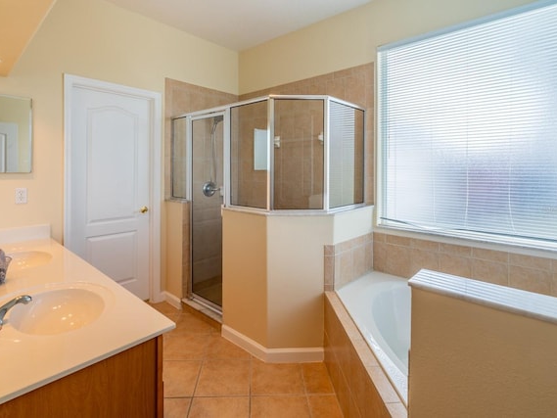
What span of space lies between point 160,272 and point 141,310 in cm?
205

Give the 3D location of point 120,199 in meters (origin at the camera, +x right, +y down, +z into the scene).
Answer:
(-1.42, -0.09, 2.71)

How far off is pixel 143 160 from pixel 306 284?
1.90m

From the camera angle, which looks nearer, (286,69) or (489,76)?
(489,76)

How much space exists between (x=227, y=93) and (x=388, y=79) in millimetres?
1808

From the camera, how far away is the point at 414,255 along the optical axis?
7.75 ft

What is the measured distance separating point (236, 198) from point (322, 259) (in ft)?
2.65

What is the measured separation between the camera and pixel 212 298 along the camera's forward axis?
109 inches

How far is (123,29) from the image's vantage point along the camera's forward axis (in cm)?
260

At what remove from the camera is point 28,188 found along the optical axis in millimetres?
2161

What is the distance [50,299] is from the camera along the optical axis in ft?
4.02

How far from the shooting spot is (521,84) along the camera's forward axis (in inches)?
74.6

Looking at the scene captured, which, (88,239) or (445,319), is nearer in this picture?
(445,319)

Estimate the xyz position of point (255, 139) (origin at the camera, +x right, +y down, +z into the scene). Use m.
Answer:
(-0.18, -0.53, 2.31)

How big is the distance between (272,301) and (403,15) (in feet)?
7.69

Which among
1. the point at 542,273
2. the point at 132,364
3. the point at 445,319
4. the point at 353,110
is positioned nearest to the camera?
the point at 445,319

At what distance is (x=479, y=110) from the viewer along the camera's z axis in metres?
2.04

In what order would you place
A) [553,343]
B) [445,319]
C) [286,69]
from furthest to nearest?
[286,69]
[445,319]
[553,343]

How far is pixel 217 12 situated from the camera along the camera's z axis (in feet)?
8.74

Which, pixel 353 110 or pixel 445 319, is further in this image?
pixel 353 110

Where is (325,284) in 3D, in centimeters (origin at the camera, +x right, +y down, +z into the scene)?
(32, 52, 210)

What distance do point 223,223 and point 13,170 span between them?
149 centimetres

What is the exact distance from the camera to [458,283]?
780 mm
